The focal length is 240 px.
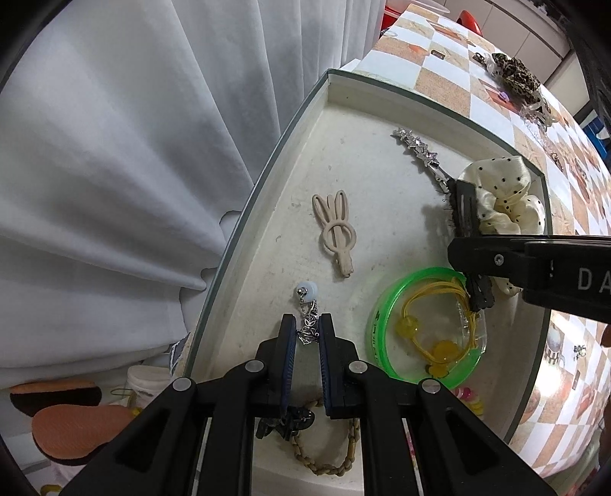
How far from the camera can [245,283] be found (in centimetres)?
13.8

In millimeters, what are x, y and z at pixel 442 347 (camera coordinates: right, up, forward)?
(82, -53, 120)

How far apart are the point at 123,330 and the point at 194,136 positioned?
0.437 metres

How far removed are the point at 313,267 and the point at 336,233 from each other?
25 millimetres

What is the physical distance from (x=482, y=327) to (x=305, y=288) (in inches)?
4.51

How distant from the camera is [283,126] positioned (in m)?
0.580

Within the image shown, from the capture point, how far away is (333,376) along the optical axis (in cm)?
7.8

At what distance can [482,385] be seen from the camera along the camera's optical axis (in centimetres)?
11.7

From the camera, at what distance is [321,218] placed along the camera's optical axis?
14.2cm

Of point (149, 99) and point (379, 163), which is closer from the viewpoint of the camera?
point (379, 163)

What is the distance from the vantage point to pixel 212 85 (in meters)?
0.307

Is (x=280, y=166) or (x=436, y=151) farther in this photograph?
(x=436, y=151)

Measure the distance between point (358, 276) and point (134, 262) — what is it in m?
0.430

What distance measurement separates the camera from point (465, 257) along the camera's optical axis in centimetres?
10.6

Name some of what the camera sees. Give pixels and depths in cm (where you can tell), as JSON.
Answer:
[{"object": "beige bunny clip", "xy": [336, 233], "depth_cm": 14.0}, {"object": "silver drop earring", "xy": [308, 324], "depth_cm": 12.9}, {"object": "black scalloped snap clip", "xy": [464, 214], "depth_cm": 11.6}, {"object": "green bangle", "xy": [420, 328]}, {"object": "cream polka-dot scrunchie", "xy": [500, 195], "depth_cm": 11.3}, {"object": "brown bead bracelet", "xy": [328, 454]}]

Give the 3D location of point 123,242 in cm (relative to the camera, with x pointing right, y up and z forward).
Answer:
(-32.4, 3.0, 32.1)

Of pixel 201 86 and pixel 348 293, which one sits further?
pixel 201 86

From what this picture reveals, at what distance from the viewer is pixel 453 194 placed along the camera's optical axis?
0.120m
